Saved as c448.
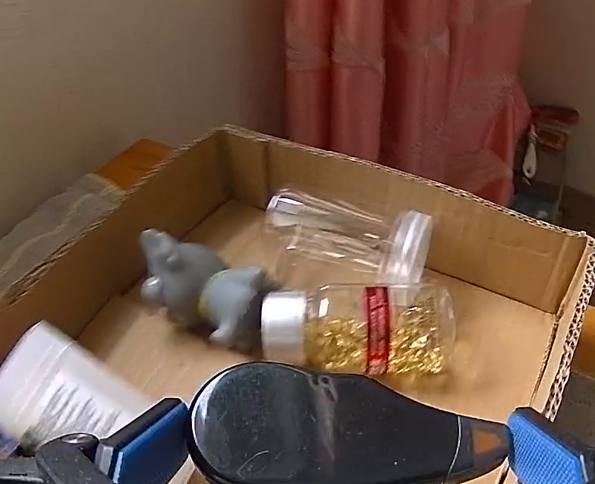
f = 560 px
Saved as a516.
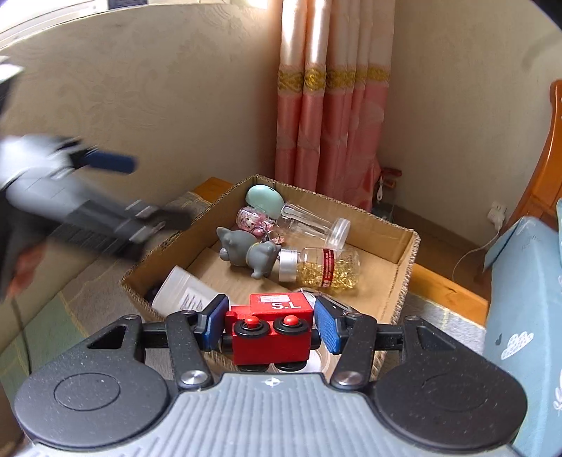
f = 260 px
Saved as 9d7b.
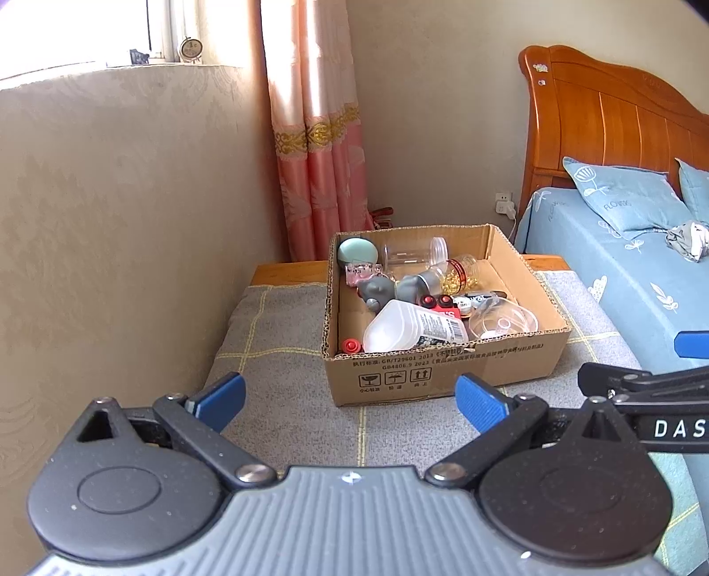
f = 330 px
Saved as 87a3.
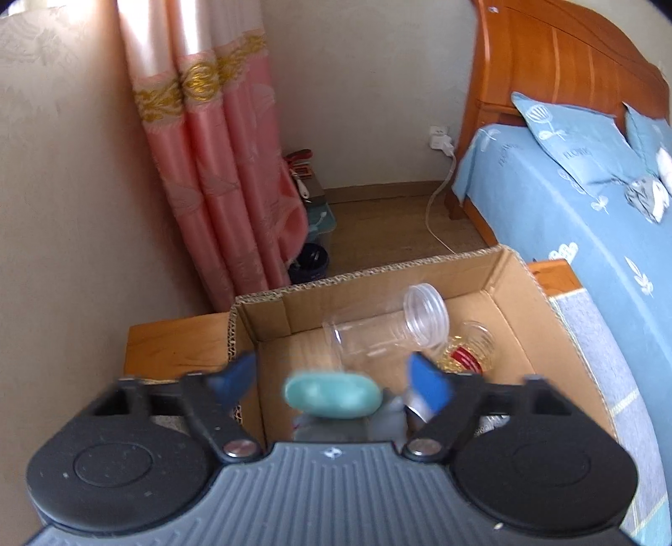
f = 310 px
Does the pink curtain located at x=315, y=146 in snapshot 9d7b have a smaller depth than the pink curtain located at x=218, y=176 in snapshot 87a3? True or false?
False
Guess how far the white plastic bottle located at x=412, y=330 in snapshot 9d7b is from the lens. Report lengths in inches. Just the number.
11.0
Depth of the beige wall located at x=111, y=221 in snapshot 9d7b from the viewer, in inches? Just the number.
8.9
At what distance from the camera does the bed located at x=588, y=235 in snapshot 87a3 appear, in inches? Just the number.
22.1
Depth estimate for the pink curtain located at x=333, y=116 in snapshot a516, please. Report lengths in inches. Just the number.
23.1
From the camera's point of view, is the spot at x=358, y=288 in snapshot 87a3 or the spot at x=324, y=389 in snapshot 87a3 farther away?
spot at x=358, y=288 in snapshot 87a3
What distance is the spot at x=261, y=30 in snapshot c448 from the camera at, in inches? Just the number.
25.2
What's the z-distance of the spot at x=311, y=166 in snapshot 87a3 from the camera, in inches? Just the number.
45.7
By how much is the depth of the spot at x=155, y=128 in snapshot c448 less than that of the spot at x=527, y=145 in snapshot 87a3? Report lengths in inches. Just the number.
10.1
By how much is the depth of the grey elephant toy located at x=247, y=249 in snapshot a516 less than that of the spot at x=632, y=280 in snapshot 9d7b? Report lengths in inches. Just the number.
12.6
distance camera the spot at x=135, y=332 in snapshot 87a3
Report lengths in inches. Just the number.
11.4
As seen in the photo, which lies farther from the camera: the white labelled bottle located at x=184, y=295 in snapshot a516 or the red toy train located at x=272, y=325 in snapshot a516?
white labelled bottle
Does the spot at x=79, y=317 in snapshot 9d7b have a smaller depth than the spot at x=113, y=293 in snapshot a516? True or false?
True
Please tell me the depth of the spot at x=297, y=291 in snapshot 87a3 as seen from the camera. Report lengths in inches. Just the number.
9.2
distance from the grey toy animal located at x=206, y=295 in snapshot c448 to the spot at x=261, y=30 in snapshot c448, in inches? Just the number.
17.7
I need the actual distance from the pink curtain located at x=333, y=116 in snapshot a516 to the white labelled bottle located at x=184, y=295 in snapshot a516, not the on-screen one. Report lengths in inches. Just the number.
22.4
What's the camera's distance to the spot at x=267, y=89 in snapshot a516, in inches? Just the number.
22.3
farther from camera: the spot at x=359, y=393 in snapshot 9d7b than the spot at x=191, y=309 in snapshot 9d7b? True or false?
False
